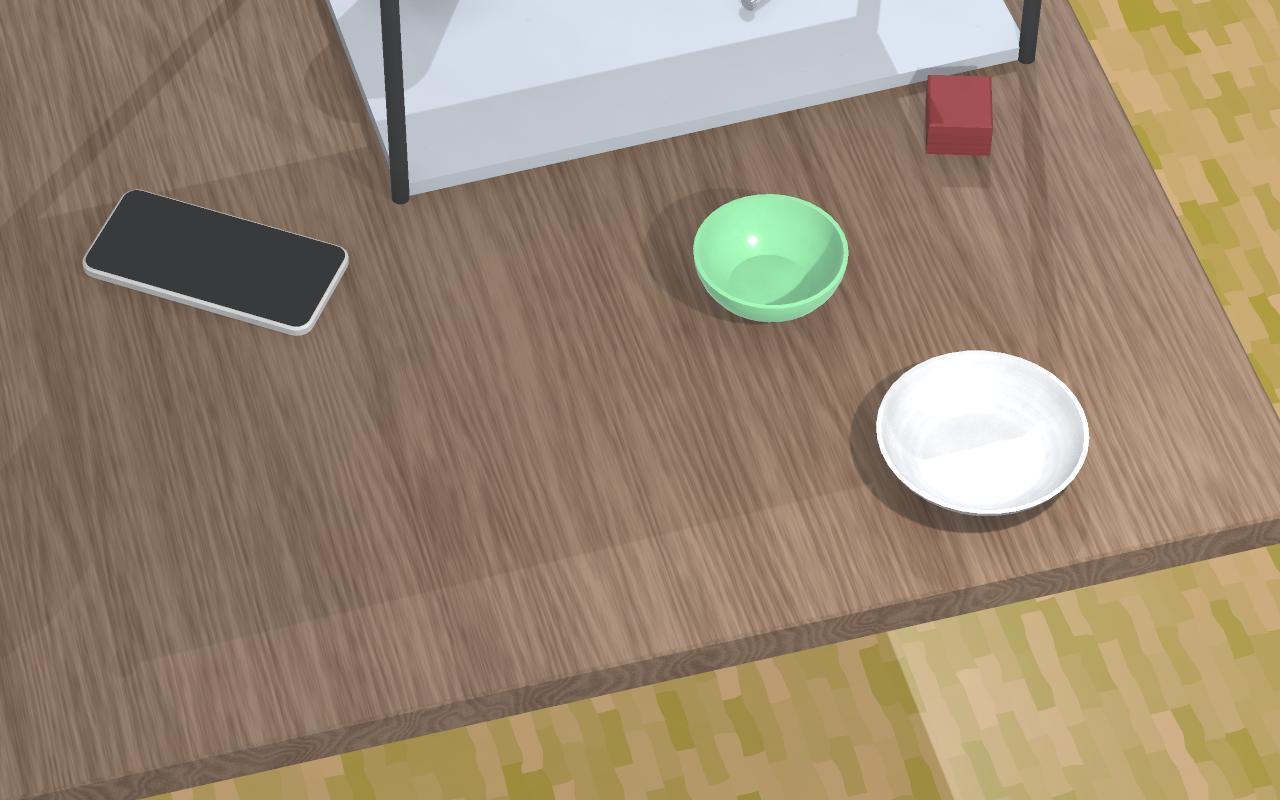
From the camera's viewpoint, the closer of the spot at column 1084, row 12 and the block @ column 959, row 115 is the block @ column 959, row 115.
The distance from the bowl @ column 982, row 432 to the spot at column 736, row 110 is 0.31 metres.
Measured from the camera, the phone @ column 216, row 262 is 2.52 metres away.
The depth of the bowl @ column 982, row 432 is 2.44 metres.
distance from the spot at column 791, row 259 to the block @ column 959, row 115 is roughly 0.16 metres
